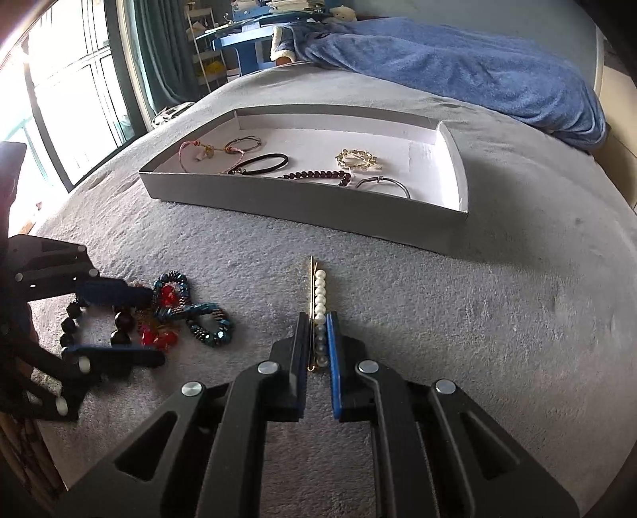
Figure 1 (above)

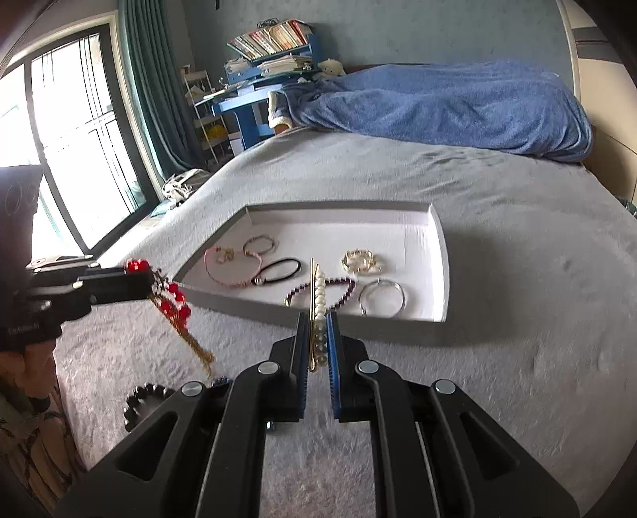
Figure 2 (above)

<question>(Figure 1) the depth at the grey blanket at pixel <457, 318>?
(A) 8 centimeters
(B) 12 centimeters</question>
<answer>(B) 12 centimeters</answer>
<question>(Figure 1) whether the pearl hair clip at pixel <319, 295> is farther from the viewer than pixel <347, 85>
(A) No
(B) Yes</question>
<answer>(A) No</answer>
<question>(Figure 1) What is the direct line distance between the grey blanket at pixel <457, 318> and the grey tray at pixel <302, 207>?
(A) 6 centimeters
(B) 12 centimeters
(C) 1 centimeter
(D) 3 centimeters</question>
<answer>(B) 12 centimeters</answer>
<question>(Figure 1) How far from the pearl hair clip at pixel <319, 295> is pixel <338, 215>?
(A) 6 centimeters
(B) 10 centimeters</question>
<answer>(A) 6 centimeters</answer>
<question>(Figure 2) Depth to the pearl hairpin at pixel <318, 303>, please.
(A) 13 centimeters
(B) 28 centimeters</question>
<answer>(A) 13 centimeters</answer>
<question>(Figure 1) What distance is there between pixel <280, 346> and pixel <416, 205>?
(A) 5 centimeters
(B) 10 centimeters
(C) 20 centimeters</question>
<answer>(B) 10 centimeters</answer>
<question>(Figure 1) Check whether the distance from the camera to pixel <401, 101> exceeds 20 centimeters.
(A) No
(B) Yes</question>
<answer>(B) Yes</answer>
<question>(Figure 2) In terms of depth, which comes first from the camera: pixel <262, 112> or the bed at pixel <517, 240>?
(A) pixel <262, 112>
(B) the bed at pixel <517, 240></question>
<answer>(B) the bed at pixel <517, 240></answer>
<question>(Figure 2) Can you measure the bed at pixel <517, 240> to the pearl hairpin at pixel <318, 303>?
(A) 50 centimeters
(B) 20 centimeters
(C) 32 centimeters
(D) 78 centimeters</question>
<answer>(C) 32 centimeters</answer>
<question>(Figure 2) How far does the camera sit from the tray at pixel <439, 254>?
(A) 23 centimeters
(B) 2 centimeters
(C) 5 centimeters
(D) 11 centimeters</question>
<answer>(A) 23 centimeters</answer>
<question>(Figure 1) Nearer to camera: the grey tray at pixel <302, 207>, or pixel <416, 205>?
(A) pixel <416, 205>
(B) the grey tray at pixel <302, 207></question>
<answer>(A) pixel <416, 205></answer>
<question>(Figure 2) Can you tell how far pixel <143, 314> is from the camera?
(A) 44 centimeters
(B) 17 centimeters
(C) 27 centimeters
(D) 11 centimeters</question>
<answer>(C) 27 centimeters</answer>
